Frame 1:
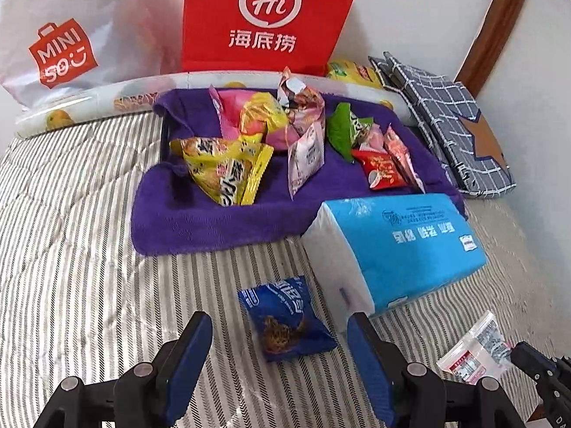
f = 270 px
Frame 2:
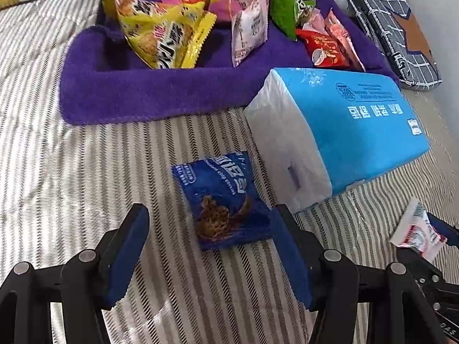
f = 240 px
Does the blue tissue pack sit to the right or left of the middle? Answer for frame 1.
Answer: right
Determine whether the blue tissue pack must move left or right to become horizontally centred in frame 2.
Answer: left
